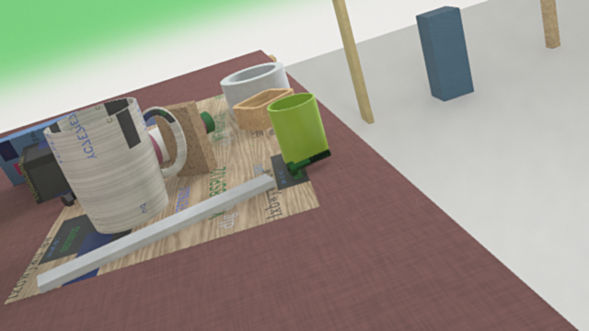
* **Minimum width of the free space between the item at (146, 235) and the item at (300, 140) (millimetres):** 36
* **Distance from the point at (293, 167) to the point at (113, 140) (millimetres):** 175
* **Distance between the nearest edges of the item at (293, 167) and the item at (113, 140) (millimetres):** 115
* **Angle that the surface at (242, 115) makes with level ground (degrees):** 90
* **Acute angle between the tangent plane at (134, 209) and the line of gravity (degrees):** 6
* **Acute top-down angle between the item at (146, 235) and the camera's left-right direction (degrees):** 26
